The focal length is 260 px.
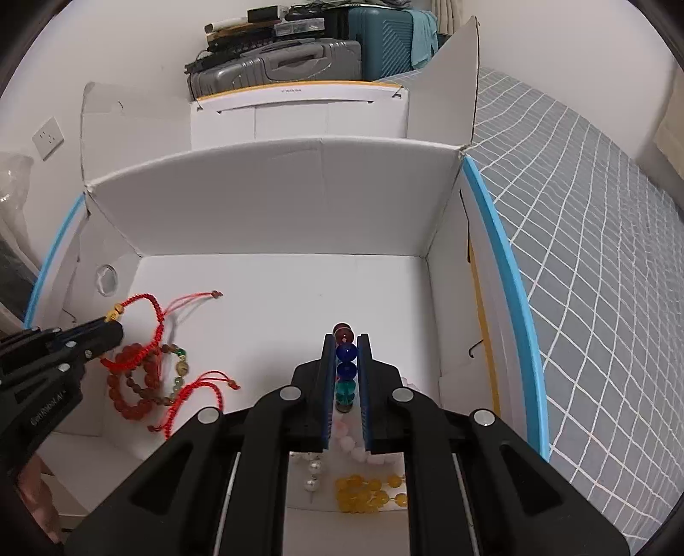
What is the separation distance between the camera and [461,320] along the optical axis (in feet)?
0.511

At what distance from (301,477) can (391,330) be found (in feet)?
0.451

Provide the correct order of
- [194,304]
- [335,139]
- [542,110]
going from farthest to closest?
[542,110] > [194,304] > [335,139]

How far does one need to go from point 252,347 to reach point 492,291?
179 millimetres

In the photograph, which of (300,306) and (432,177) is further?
(300,306)

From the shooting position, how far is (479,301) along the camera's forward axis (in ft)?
0.427

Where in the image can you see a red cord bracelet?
[197,397]

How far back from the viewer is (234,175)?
0.166 metres

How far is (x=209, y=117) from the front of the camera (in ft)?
1.046

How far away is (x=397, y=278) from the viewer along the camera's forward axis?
0.234 m

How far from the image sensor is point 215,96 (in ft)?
1.003

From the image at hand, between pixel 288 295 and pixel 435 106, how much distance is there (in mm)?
227

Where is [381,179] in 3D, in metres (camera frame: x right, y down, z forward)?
(0.022, -0.068, 0.171)

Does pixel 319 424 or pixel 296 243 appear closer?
pixel 319 424

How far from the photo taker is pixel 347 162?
0.527ft

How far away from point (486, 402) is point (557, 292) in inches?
8.53

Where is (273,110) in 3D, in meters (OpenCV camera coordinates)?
(-0.113, -0.251, 0.323)

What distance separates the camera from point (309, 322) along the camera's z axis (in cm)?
21.3

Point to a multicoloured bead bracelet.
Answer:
(345,362)

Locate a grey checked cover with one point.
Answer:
(577, 257)
